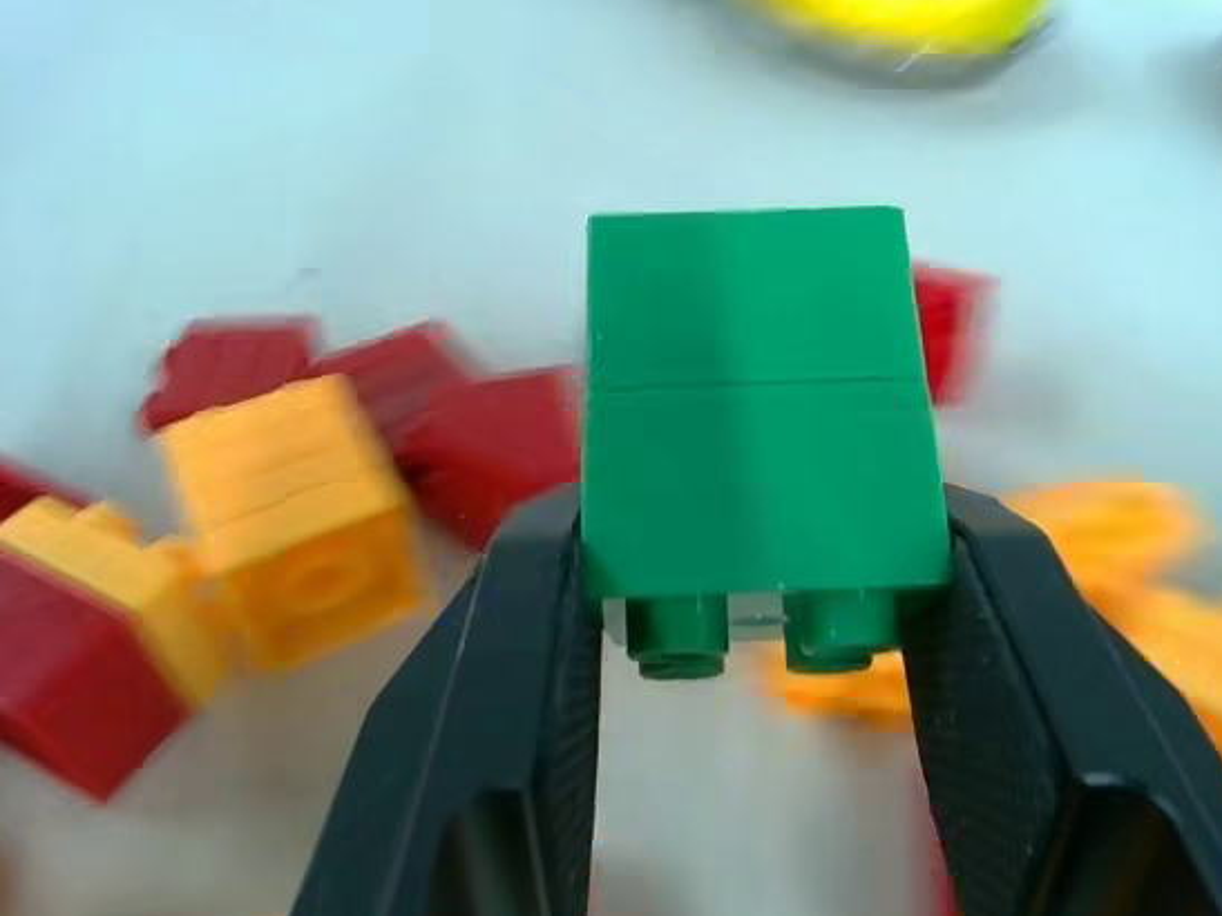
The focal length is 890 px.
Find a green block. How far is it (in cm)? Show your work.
Location: (756, 405)
Edges: (584, 449), (934, 433)
Apparent span = sqrt((934 - 584)^2 + (449 - 433)^2) = 350 px
Physical span ≈ 3.3 cm
Distance from the camera = focal length * physical span / apparent span = 890 * 3.3 / 350 = 8.4 cm
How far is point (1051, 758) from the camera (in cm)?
6.0
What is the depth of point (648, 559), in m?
0.079
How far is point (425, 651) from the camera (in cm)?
6.8
